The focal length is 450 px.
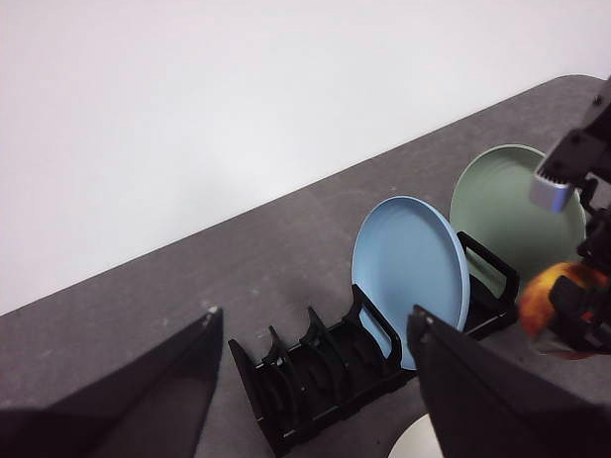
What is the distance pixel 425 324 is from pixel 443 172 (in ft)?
2.631

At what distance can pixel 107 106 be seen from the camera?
28.30 inches

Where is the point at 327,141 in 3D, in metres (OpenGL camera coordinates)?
(0.045, 0.178, -0.916)

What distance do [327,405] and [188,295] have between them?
0.328 meters

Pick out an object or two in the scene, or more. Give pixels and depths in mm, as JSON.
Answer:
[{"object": "apple", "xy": [536, 302], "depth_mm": 316}, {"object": "rack", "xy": [329, 373], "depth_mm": 548}]

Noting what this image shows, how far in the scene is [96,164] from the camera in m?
0.757

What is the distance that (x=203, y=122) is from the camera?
2.601 feet

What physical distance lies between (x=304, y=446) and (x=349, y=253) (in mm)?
324

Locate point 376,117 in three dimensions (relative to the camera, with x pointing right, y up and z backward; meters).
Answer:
(0.148, 0.233, -0.932)

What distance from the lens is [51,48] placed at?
0.653 metres

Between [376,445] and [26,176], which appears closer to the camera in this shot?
[376,445]

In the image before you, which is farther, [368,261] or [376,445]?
[368,261]

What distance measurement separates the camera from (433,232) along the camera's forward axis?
0.513 meters

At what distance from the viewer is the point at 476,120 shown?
1.003 metres

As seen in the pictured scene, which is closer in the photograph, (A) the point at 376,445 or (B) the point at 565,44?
(A) the point at 376,445

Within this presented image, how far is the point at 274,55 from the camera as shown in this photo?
30.78 inches

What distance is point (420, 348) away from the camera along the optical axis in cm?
11.8

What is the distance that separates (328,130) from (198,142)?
25.8 centimetres
